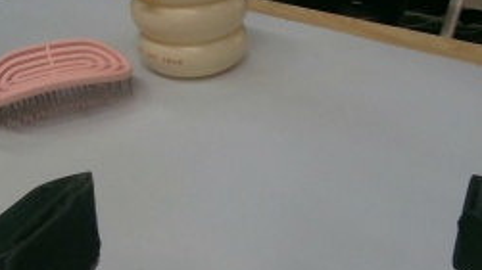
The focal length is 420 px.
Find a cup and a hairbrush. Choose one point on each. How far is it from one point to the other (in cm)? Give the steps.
Cup: at (187, 8), depth ≈ 32.7 cm
Hairbrush: at (33, 77), depth ≈ 31.4 cm
Difference across the image ≈ 12.8 cm
Depth difference = 32.7 - 31.4 = 1.3 cm
Total distance = sqrt(difference across the image^2 + depth difference^2) = sqrt(12.8^2 + 1.3^2) = 12.9 cm
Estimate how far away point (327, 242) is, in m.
0.226
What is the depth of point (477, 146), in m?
0.284
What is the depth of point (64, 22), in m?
0.487
